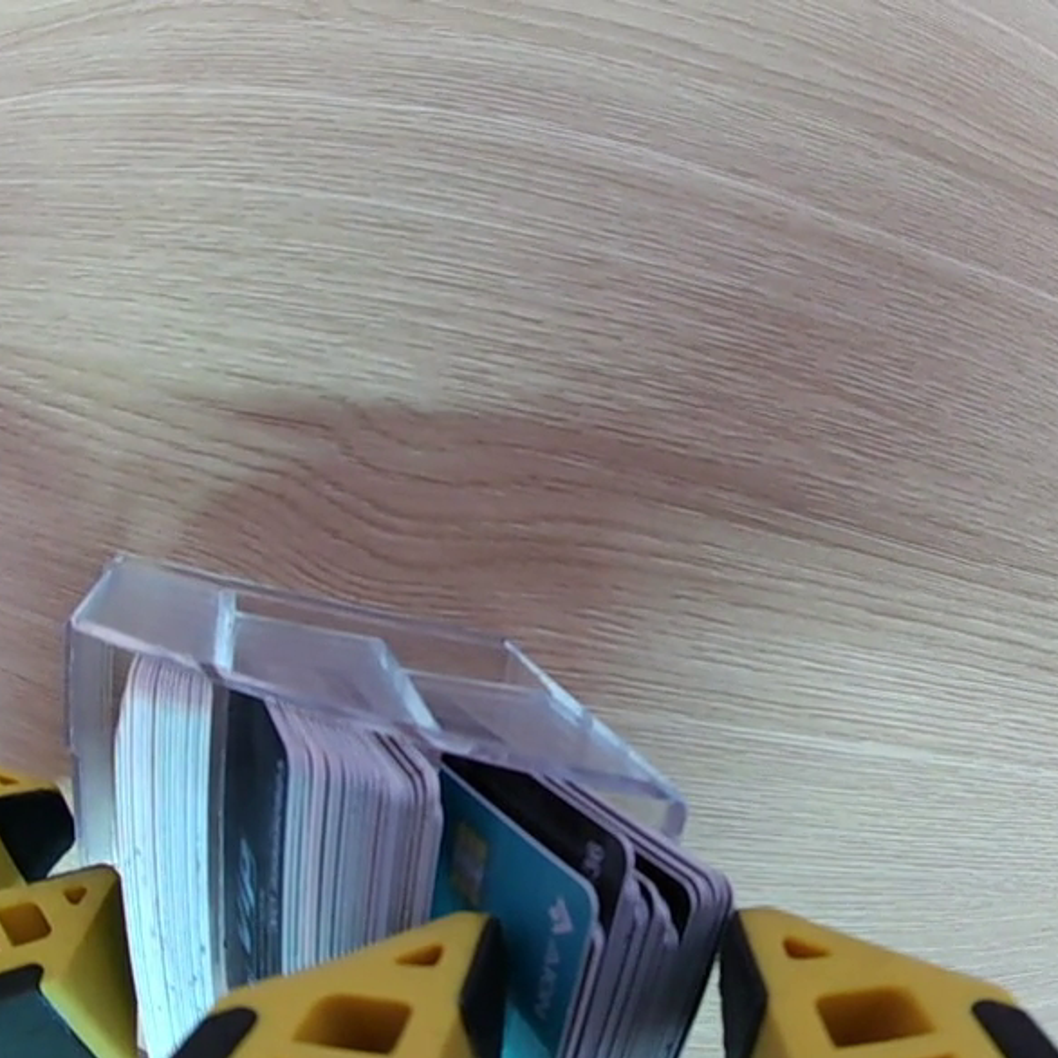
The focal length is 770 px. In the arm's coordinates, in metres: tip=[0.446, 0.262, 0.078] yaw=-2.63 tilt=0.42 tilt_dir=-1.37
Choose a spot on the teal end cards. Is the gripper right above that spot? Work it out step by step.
Teal end cards: at (535, 921)
Going straight down, the gripper lands at: (619, 944)
Gap right in the image ≈ -0.012 m
Gap up in the image ≈ 0.005 m
Image right, in the arm's axes = (cos(yaw), sin(yaw)) = (cos(-2.63), sin(-2.63)) = (-0.872, -0.490)
Image up, in the arm's axes = (-sin(yaw), cos(yaw)) = (0.490, -0.872)
Move = gap right * image right + gap up * image up = -0.012 * (-0.872, -0.490) + 0.005 * (0.490, -0.872) = (0.013, 0.002) m
Goal = tip + move = (0.446, 0.262) + (0.013, 0.002) = (0.459, 0.264) m
Length of the move = sqrt(0.013^2 + 0.002^2) = 0.013 m
Lined up (within 0.02 m)? 0.013 < 0.02, so yes
